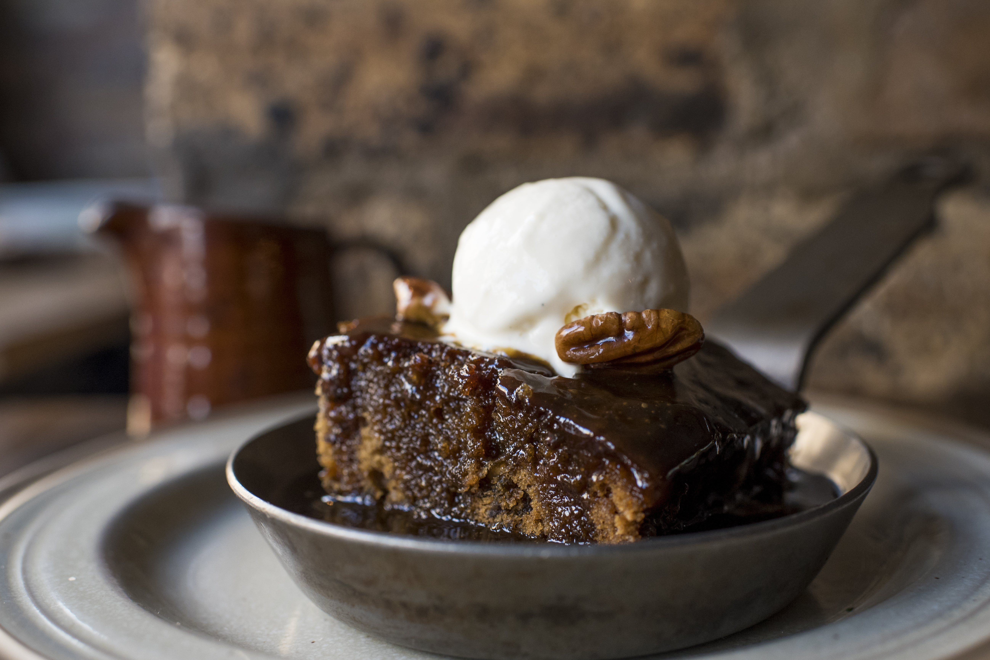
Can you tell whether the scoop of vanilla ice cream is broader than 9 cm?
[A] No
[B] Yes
A
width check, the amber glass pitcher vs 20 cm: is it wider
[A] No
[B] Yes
A
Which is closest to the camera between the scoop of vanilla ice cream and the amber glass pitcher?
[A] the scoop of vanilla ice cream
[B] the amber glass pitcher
A
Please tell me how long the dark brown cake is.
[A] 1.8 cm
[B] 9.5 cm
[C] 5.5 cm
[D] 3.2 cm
B
